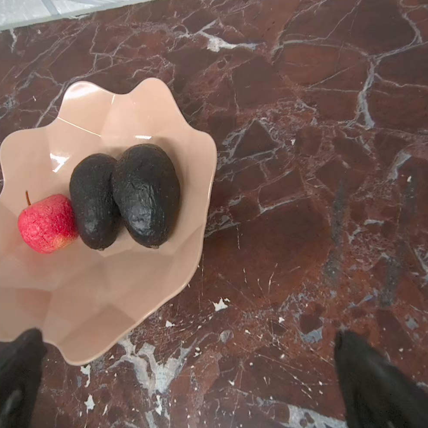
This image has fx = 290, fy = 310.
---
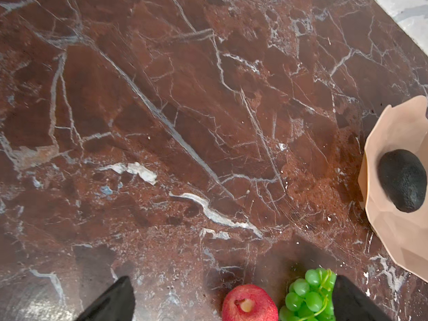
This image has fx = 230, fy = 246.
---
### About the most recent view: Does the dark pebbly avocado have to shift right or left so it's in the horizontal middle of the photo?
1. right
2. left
2

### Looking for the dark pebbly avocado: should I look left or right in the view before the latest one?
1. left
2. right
1

